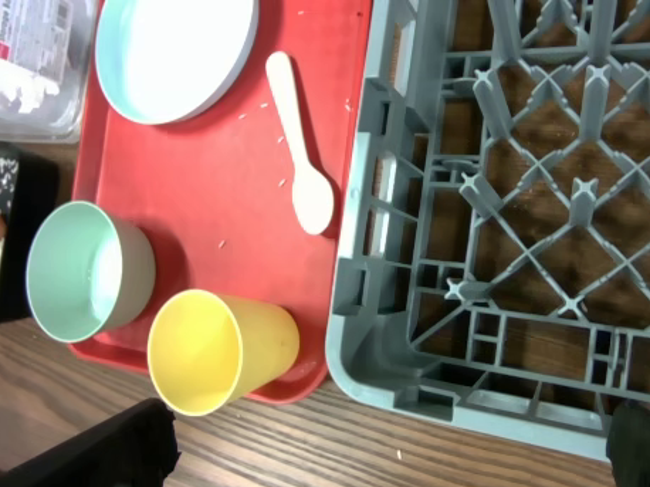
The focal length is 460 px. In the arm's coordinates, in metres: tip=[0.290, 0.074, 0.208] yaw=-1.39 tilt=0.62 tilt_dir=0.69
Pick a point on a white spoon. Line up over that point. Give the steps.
White spoon: at (314, 196)
Spot straight below the gripper: (500, 342)
Offset right in the picture: about -0.135 m
Offset up in the picture: about 0.104 m
Picture right, in the arm's axes = (cos(yaw), sin(yaw)) = (cos(-1.39), sin(-1.39)) = (0.180, -0.984)
Picture up, in the arm's axes = (-sin(yaw), cos(yaw)) = (0.984, 0.180)
Move = offset right * picture right + offset up * picture up = -0.135 * (0.180, -0.984) + 0.104 * (0.984, 0.180) = (0.078, 0.152) m
New position = tip + move = (0.290, 0.074) + (0.078, 0.152) = (0.368, 0.226) m
Distance to move = sqrt(0.078^2 + 0.152^2) = 0.171 m
Lined up to begin with (within 0.02 m)? 0.171 >= 0.02, so no
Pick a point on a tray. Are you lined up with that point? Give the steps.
Tray: at (188, 176)
Spot straight below the gripper: (500, 342)
Offset right in the picture: about -0.269 m
Offset up in the picture: about 0.135 m
Picture right, in the arm's axes = (cos(yaw), sin(yaw)) = (cos(-1.39), sin(-1.39)) = (0.180, -0.984)
Picture up, in the arm's axes = (-sin(yaw), cos(yaw)) = (0.984, 0.180)
Move = offset right * picture right + offset up * picture up = -0.269 * (0.180, -0.984) + 0.135 * (0.984, 0.180) = (0.084, 0.289) m
New position = tip + move = (0.290, 0.074) + (0.084, 0.289) = (0.374, 0.363) m
Distance to move = sqrt(0.084^2 + 0.289^2) = 0.301 m
Lined up (within 0.02 m)? 0.301 >= 0.02, so no
